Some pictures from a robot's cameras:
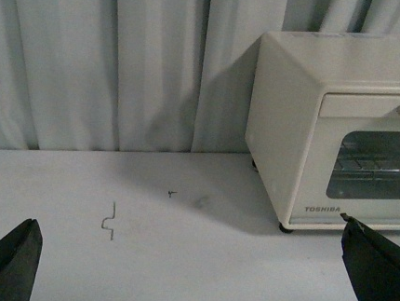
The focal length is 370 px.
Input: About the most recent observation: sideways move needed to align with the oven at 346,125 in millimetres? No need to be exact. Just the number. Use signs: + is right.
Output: 180
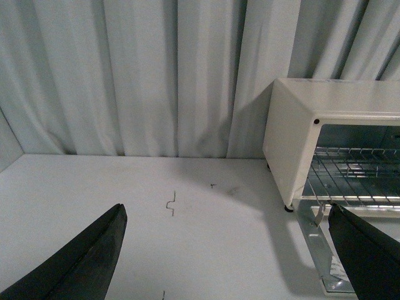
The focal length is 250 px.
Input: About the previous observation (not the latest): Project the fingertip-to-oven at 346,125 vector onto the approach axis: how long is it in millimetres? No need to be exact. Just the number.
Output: 239
